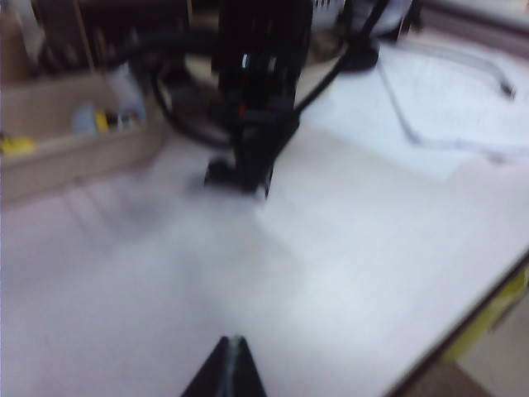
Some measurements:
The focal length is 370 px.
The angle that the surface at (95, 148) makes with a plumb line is 18°.
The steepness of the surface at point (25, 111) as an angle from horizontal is 83°.
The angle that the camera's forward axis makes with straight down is 49°.
